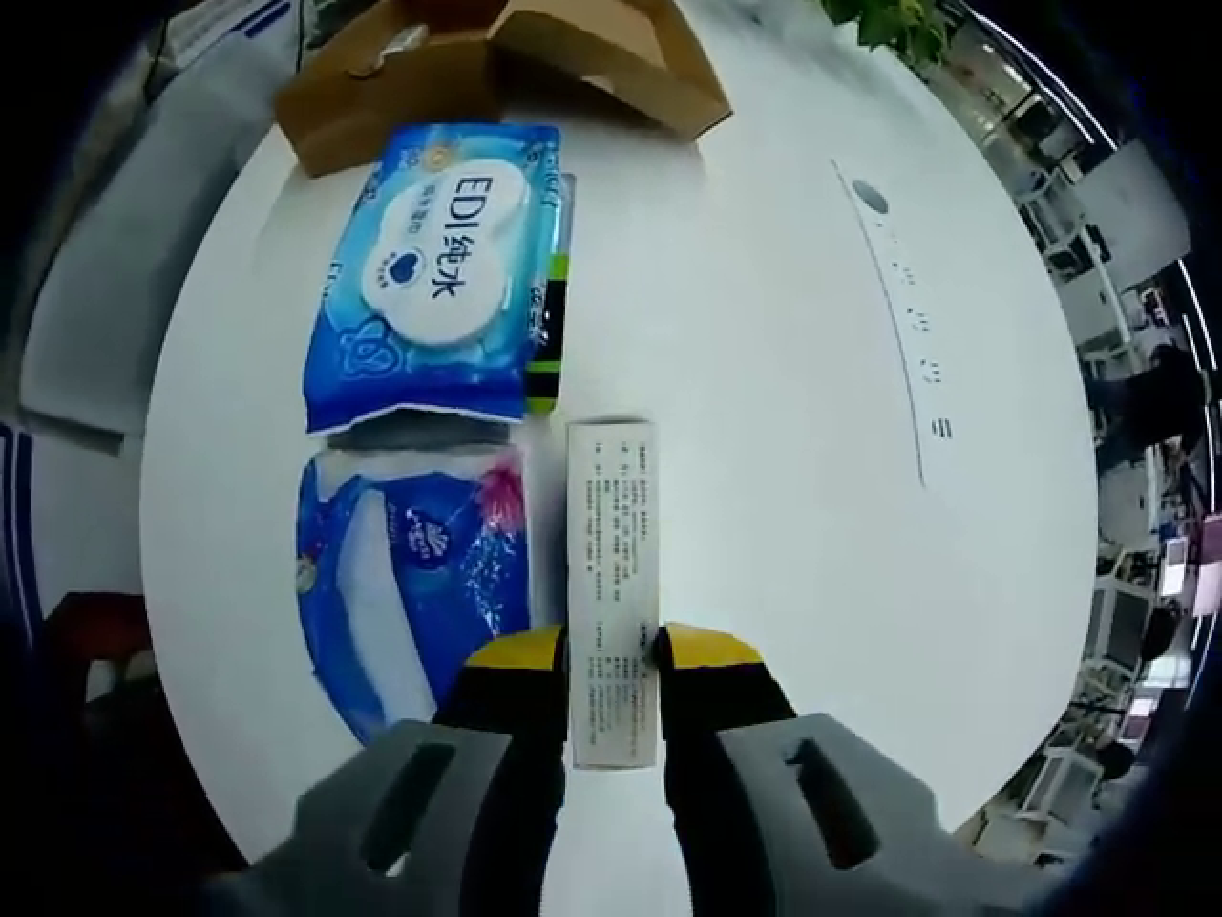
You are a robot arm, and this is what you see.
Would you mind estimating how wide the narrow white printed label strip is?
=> About 3 cm.
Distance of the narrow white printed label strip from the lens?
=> Looks like 14 cm.
